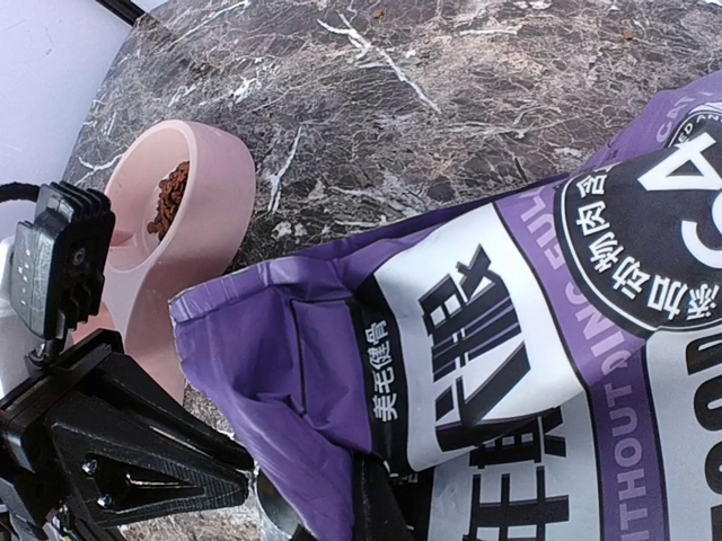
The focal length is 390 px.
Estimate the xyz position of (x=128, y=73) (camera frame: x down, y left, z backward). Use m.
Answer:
(-0.298, 0.335, -0.464)

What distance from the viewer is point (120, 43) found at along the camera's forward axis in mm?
548

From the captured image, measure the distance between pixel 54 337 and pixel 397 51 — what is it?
0.278m

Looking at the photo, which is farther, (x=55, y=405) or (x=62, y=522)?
(x=62, y=522)

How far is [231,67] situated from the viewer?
0.341m

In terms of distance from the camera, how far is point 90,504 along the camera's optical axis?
116mm

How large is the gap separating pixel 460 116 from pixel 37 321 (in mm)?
245

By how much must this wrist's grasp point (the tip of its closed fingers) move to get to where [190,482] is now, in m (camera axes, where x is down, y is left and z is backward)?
(0.034, 0.066, -0.039)

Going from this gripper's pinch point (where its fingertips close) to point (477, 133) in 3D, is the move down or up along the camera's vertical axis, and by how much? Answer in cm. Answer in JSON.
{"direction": "up", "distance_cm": 13.6}

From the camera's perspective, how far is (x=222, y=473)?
0.413 feet

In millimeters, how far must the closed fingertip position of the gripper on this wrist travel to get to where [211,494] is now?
72

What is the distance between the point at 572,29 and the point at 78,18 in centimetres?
75.2

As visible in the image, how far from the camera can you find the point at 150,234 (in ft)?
1.046

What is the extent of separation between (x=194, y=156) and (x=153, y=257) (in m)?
0.077

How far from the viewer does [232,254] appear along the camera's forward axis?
0.912 feet

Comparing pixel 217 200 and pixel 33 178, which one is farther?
pixel 33 178

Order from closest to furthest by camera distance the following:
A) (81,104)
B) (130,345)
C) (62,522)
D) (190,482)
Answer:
(190,482) → (130,345) → (62,522) → (81,104)

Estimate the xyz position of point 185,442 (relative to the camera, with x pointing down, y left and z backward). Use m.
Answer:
(0.071, 0.068, -0.140)

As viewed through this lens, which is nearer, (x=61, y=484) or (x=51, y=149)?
(x=61, y=484)

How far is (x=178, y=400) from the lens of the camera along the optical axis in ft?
0.891

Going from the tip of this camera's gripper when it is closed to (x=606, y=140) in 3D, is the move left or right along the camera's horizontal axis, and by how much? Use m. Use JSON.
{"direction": "right", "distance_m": 0.148}

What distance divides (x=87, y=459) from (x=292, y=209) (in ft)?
0.658

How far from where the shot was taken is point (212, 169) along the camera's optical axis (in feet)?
0.842

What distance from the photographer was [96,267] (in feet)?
0.414

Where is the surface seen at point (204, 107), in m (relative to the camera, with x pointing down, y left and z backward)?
(-0.163, 0.145, -0.343)

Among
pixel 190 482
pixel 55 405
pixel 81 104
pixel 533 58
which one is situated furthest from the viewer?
pixel 81 104

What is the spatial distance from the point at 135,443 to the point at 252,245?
177mm
